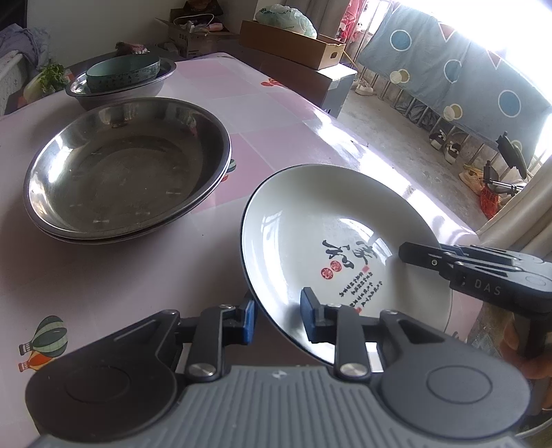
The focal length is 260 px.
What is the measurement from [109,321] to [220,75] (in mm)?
437

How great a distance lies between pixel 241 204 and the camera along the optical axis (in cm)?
22.4

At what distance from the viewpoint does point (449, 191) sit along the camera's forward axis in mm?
1411

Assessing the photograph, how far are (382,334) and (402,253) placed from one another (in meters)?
0.137

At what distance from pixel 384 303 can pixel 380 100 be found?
252.1 centimetres

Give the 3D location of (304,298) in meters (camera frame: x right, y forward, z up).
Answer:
(0.014, 0.135, -0.034)

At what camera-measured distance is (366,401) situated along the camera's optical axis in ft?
0.155

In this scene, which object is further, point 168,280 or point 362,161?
point 362,161

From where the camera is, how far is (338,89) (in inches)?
37.39

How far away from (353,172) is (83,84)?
400mm

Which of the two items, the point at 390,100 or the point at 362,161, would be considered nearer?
the point at 362,161

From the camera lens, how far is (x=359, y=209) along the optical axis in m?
0.224

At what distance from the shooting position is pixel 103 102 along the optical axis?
23.3 cm

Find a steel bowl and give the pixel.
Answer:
(104, 96)

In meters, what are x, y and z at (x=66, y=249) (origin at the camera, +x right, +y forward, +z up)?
(-0.170, 0.154, -0.012)

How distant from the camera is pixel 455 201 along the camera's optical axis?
135.3 centimetres

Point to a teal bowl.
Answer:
(122, 71)

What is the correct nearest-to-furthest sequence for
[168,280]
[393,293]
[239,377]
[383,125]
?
[239,377] → [168,280] → [393,293] → [383,125]

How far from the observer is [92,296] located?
0.143m
